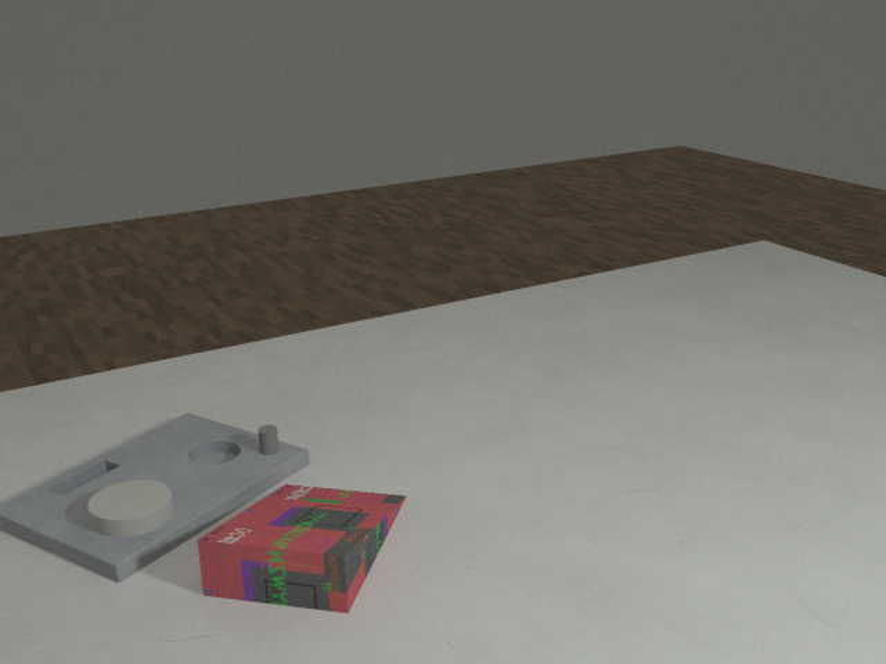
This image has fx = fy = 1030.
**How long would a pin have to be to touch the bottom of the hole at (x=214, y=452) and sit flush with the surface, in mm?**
8

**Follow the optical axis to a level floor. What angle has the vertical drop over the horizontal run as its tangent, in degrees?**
21

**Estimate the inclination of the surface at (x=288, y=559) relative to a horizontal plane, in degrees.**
90

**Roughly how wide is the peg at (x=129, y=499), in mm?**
44

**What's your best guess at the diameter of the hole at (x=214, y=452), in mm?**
32

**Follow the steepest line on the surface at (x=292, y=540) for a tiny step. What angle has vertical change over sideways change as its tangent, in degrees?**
16

